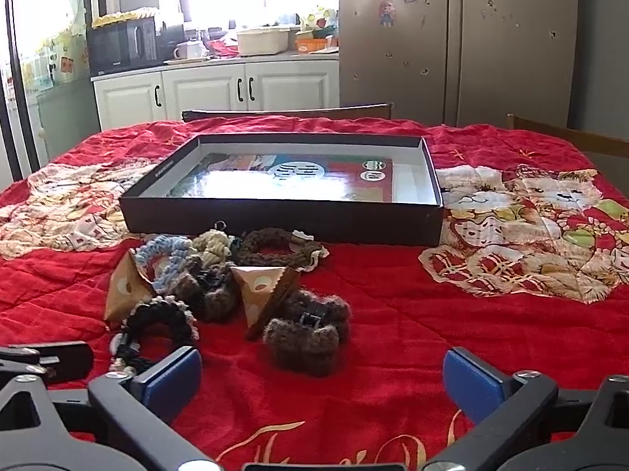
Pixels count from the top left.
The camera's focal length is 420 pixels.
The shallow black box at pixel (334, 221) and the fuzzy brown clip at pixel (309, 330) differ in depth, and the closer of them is the fuzzy brown clip.
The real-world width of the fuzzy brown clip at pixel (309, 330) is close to 4.4 cm.
